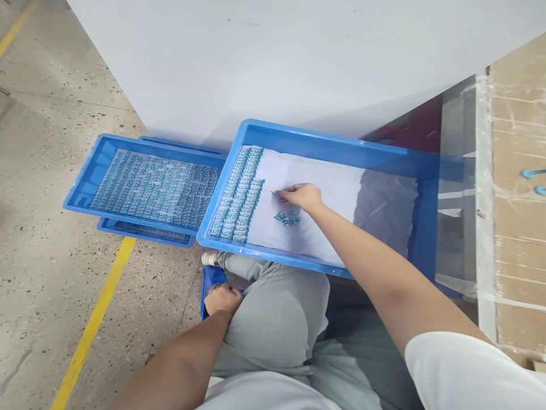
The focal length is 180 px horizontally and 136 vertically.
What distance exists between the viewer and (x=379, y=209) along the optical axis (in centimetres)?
65.7

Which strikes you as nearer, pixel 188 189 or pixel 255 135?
pixel 255 135

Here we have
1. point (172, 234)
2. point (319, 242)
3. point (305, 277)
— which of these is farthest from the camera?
point (172, 234)

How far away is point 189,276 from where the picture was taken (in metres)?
0.87

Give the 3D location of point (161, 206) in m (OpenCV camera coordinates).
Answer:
(-0.467, 0.007, 0.654)

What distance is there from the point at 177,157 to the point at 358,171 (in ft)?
2.19

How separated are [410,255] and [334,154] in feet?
1.42

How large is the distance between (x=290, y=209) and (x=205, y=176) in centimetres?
42.0

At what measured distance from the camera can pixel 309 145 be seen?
22.67 inches

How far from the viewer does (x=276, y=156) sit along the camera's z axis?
0.57 meters

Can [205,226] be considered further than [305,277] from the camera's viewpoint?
No

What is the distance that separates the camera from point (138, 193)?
2.060 feet

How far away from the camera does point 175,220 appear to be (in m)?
0.67

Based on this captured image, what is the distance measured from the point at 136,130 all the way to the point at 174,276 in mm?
1177

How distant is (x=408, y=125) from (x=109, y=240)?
1.65m

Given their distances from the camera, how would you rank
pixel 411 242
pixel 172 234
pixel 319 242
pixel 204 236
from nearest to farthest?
1. pixel 204 236
2. pixel 319 242
3. pixel 411 242
4. pixel 172 234

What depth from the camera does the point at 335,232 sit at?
15.89 inches

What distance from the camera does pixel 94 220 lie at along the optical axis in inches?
29.35

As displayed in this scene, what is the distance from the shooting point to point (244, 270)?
61.1 cm

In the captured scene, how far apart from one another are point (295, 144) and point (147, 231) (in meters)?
0.78

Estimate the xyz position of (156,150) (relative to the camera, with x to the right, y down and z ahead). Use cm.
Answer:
(-49.7, -31.9, 66.0)

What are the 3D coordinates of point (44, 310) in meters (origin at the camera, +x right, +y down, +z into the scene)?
(-1.155, 0.746, 0.591)

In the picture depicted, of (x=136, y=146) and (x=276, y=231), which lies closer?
(x=276, y=231)
